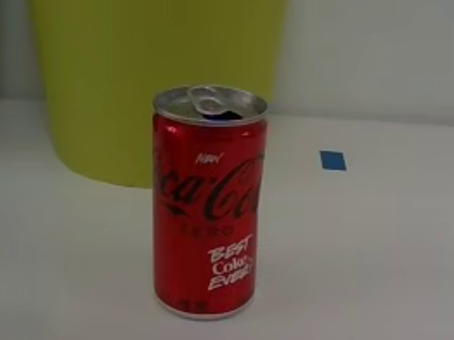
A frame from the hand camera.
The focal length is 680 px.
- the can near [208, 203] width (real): 1.9 inches
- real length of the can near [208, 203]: 4.4 inches
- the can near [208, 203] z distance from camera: 12.0 inches
